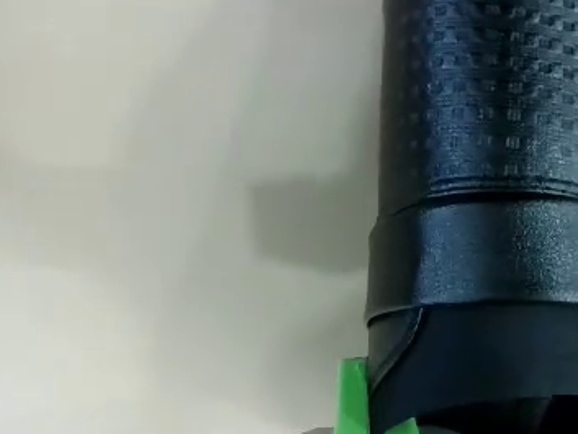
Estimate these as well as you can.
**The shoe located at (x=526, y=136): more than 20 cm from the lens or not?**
No

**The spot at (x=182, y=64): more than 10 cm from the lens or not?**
Yes

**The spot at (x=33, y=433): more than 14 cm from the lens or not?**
Yes

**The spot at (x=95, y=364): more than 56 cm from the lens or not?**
No

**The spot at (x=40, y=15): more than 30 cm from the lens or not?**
No

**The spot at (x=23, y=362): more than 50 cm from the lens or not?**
No

